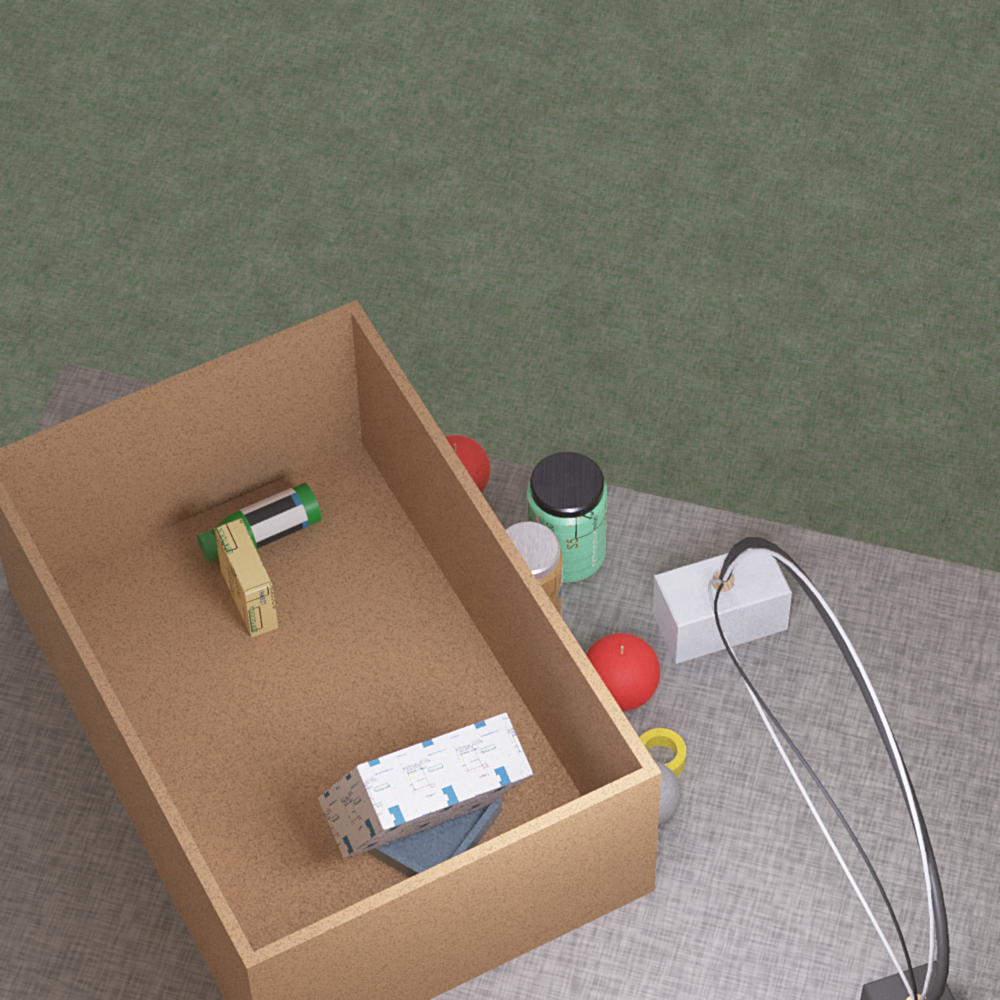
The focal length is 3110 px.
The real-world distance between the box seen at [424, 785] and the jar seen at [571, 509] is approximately 0.34 m.
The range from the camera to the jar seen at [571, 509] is 2.99 m.
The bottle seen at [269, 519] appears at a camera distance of 3.09 m.
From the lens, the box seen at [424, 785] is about 2.80 m away.
